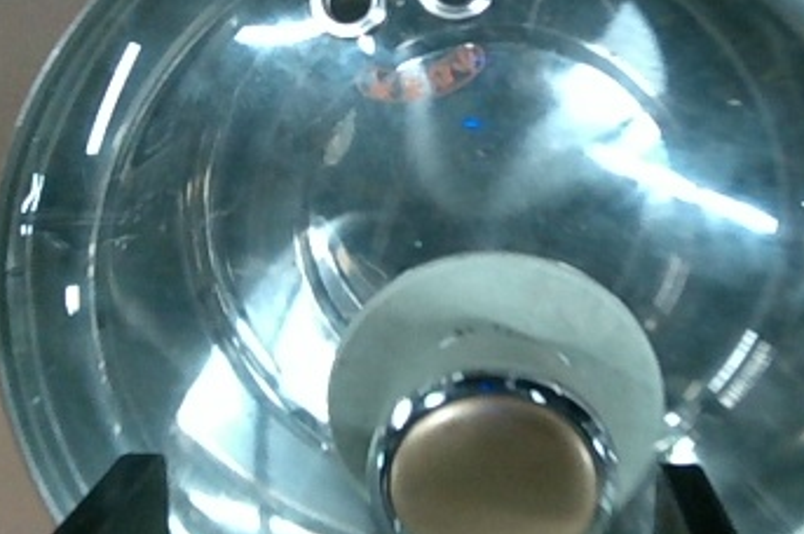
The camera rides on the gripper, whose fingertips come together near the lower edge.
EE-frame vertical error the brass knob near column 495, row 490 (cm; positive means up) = 1.1
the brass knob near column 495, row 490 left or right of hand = right
